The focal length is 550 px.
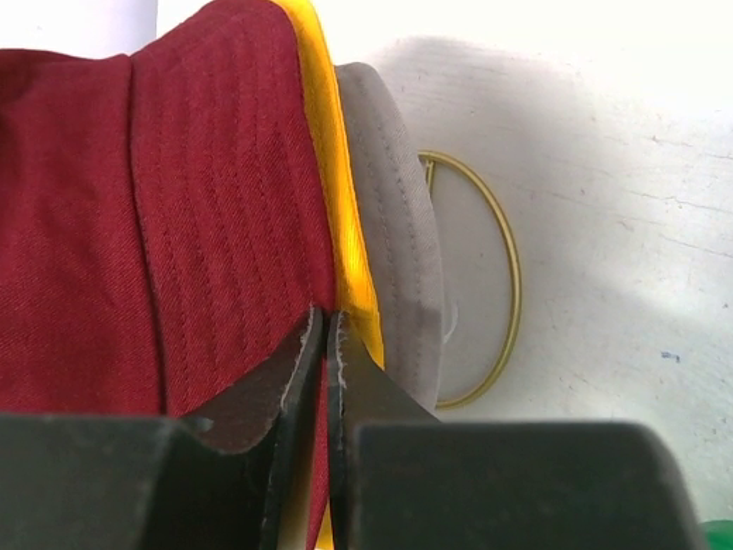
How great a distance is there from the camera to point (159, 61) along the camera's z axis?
197mm

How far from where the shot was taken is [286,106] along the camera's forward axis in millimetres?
167

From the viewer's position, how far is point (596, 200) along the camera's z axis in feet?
0.73

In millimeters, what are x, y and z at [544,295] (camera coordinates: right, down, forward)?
(79, 9, 248)

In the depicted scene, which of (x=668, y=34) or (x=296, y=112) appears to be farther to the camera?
(x=668, y=34)

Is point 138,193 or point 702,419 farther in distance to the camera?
point 702,419

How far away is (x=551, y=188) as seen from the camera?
9.45 inches

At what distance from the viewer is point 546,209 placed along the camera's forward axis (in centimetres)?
24.4

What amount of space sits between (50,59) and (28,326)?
0.11 m

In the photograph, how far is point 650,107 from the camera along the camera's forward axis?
20.3 cm

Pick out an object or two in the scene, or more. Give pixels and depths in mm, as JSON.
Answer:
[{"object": "grey hat", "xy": [392, 226], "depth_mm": 175}]

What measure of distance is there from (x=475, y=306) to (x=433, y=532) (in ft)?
0.84

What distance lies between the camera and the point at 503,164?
26.0cm

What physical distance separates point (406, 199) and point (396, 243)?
14 mm

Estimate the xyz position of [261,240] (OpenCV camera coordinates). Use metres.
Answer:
(-0.031, -0.010, 0.162)

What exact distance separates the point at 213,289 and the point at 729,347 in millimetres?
172

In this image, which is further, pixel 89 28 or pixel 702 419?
pixel 89 28

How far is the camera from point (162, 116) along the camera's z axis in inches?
7.19
